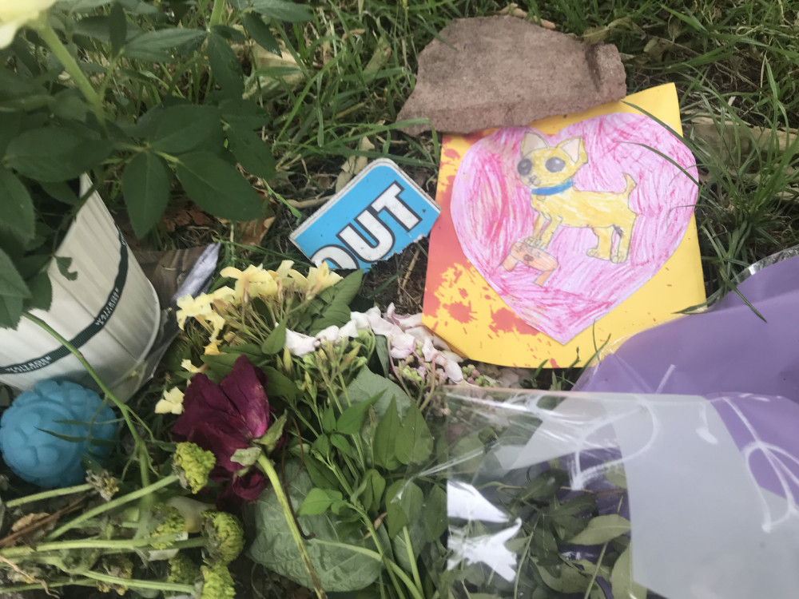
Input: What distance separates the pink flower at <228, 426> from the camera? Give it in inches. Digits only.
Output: 12.9
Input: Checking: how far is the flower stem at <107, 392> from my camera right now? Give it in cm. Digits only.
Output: 32.7
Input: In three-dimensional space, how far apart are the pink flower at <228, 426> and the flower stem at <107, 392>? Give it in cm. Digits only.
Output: 5.7
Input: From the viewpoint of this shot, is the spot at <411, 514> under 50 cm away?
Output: yep
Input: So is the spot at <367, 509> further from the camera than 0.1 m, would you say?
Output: yep
